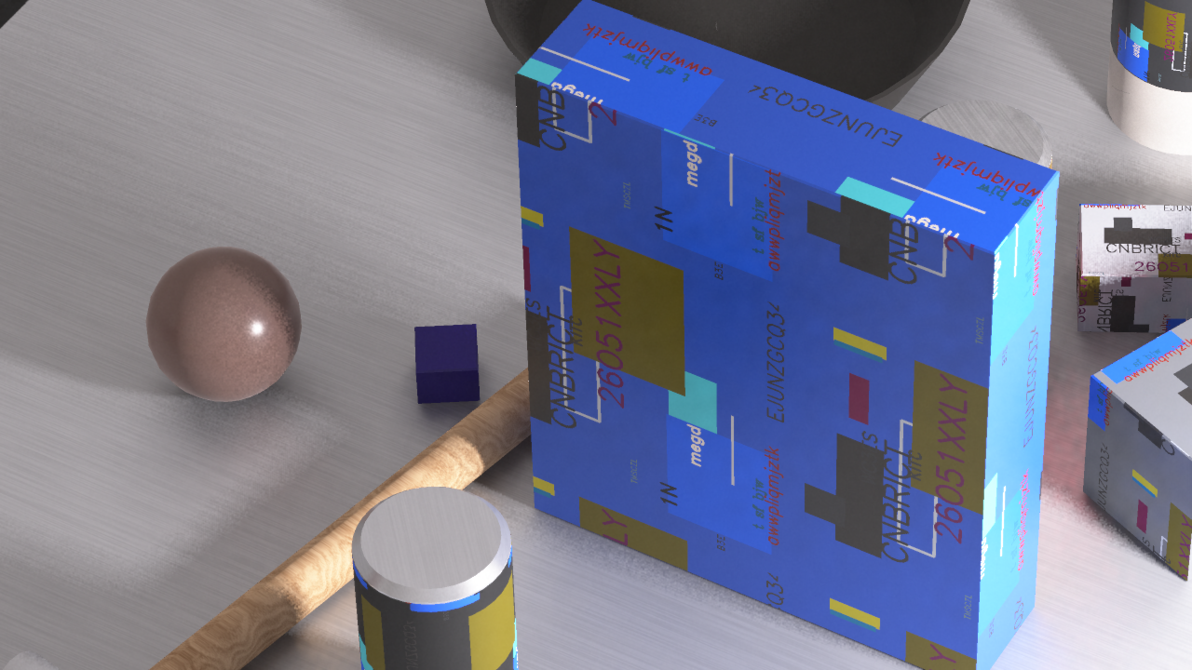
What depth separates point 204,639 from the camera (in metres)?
2.14

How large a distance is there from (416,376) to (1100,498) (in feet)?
1.03

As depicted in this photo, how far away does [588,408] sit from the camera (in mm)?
2163

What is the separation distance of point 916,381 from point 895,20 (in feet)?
1.49

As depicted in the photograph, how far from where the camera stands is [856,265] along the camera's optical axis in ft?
6.60

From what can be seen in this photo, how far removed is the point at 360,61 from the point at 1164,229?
1.367 ft

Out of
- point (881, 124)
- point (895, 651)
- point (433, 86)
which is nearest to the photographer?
point (881, 124)

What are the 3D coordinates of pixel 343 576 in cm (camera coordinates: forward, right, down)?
(218.2, -11.1, 10.6)

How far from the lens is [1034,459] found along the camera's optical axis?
2.10m

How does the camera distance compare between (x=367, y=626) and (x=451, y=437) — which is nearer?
(x=367, y=626)

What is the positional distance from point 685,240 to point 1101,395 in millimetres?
229

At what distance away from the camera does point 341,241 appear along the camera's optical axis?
92.83 inches

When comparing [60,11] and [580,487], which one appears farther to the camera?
[60,11]

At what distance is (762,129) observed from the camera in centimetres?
202.0

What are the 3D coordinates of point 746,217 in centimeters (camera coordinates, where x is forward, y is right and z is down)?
(202.9, 6.1, -4.8)

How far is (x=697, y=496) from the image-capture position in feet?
7.09

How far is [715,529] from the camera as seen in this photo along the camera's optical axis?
7.119ft
